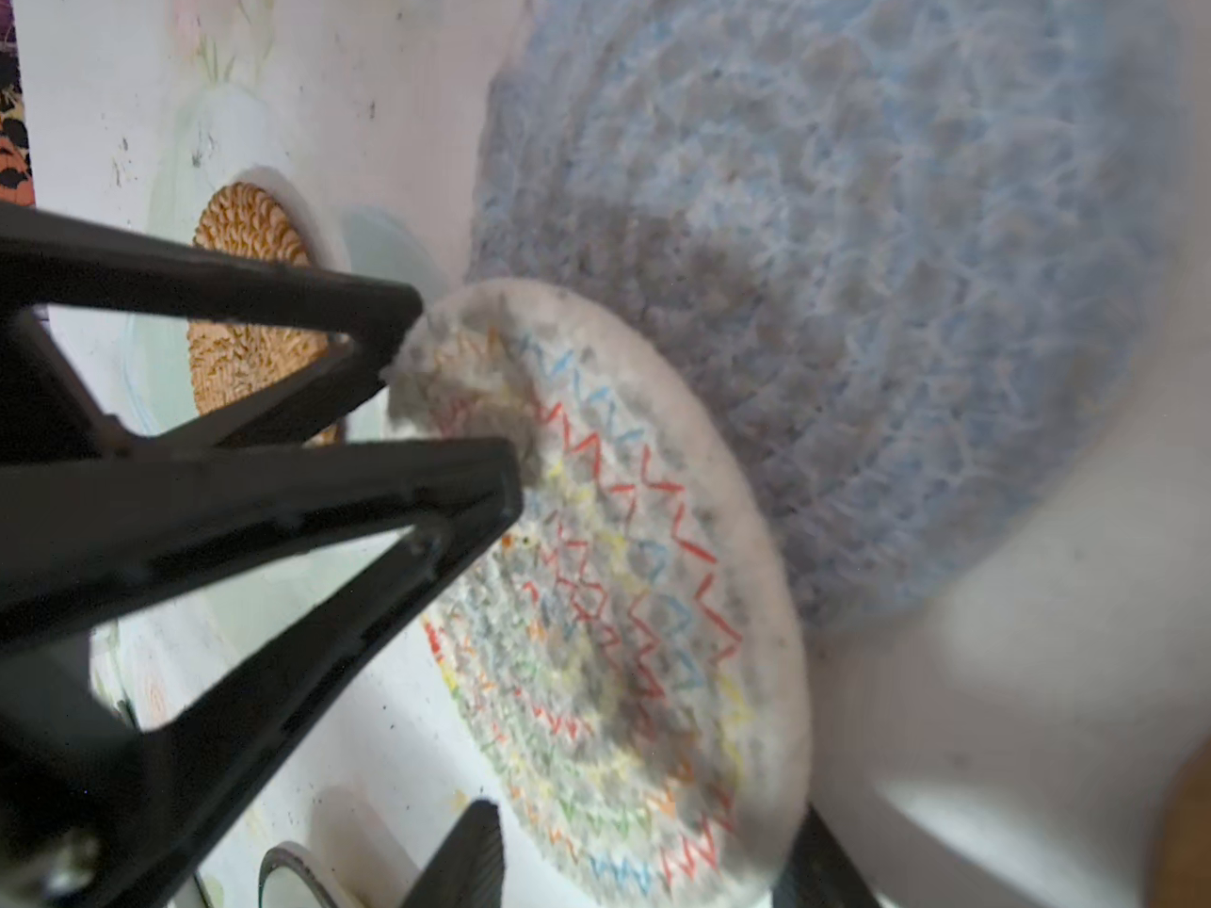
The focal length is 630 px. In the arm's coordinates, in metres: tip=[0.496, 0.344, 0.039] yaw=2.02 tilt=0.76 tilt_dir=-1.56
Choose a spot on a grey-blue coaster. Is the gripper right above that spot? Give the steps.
Grey-blue coaster: at (831, 136)
Where the gripper would land: (643, 821)
Offset right in the image ≈ 0.022 m
Offset up in the image ≈ 0.090 m
Image right, in the arm's axes = (cos(yaw), sin(yaw)) = (cos(2.02), sin(2.02)) = (-0.434, 0.901)
Image up, in the arm's axes = (-sin(yaw), cos(yaw)) = (-0.901, -0.434)
Move = offset right * image right + offset up * image up = 0.022 * (-0.434, 0.901) + 0.090 * (-0.901, -0.434) = (-0.091, -0.019) m
Target = tip + move = (0.496, 0.344) + (-0.091, -0.019) = (0.405, 0.325) m
Length of the move = sqrt((-0.091)^2 + (-0.019)^2) = 0.093 m
Lined up (within 0.02 m)? 0.093 >= 0.02, so no
